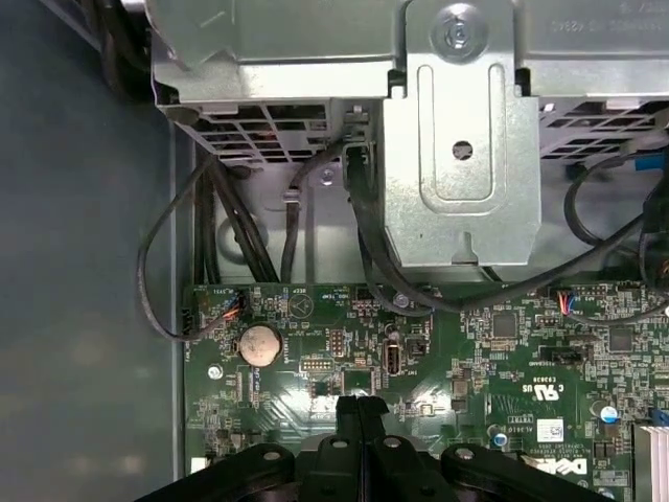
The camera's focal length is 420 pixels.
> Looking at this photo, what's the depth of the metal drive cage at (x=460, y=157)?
0.128 meters.
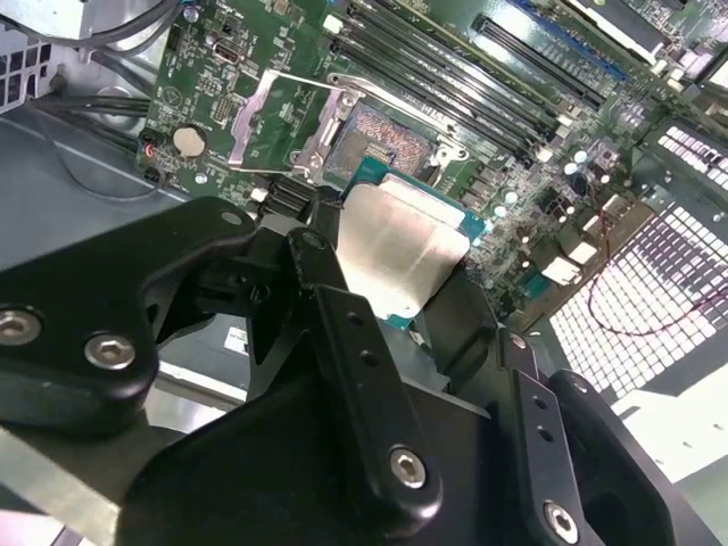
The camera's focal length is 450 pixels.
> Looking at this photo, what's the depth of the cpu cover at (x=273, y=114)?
0.285 meters.
